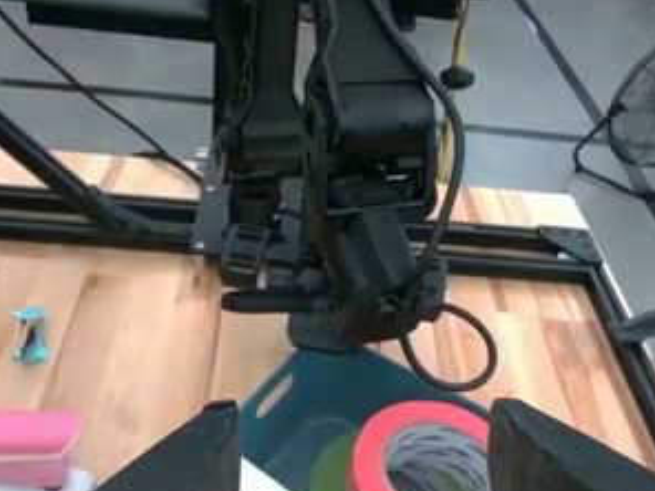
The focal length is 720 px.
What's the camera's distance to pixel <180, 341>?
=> 64.8 centimeters
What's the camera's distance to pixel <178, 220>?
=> 78.6 centimeters
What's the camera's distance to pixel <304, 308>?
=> 52.3 centimeters
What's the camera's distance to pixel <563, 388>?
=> 66.3 centimeters
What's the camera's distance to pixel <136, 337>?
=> 64.7 centimeters
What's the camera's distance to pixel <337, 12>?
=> 44.3 centimeters
